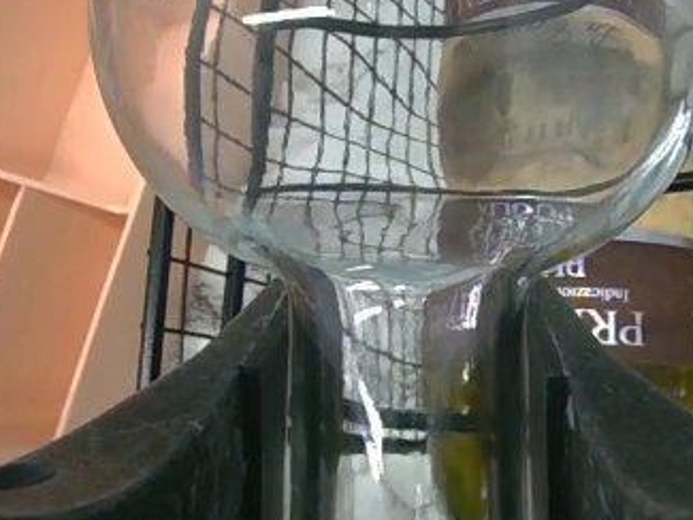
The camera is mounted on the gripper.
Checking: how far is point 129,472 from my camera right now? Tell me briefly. The depth of point 129,472 is 78 millimetres.
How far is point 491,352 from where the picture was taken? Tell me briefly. The distance from the camera to point 491,352 is 113 millimetres.
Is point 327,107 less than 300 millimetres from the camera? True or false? True.
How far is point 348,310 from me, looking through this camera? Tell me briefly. Looking through the camera, point 348,310 is about 114 millimetres away.
